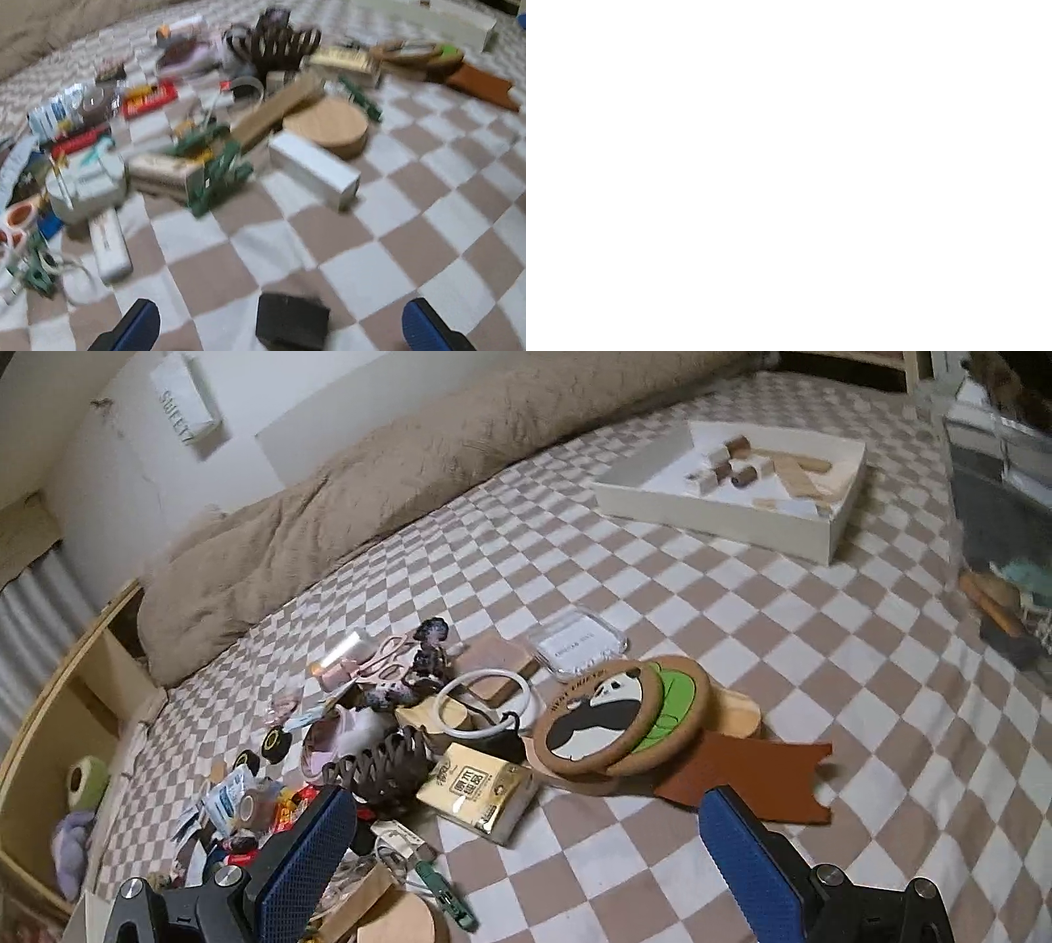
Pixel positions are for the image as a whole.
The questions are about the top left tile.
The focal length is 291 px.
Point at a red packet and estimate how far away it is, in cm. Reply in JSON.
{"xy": [151, 97], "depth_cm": 28.5}
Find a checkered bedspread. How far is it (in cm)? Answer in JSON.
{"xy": [446, 225], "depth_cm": 16.5}
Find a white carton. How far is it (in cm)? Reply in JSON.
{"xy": [312, 170], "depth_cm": 17.8}
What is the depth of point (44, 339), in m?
0.129
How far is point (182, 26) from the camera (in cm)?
36.9
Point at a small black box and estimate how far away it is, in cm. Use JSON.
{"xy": [291, 328], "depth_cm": 11.5}
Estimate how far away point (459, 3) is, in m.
0.672
